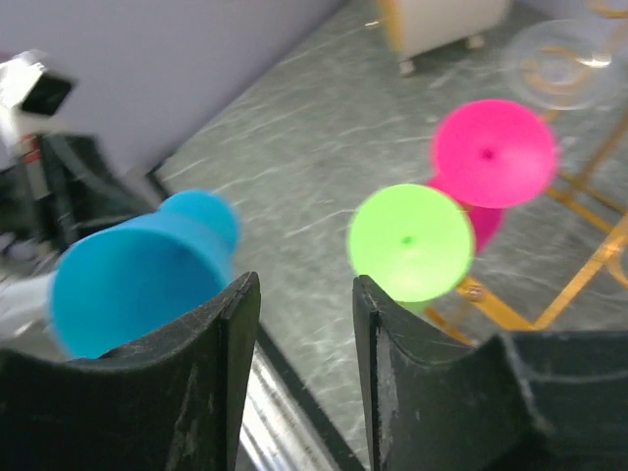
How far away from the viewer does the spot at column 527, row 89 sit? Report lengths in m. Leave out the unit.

0.25

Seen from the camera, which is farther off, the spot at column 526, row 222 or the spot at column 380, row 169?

spot at column 380, row 169

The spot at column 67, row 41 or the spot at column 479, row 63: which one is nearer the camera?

spot at column 67, row 41

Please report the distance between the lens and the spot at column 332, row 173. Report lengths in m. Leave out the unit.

0.67

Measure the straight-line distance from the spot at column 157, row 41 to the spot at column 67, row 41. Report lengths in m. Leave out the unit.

0.13

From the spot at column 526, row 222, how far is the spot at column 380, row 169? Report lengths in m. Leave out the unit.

0.24

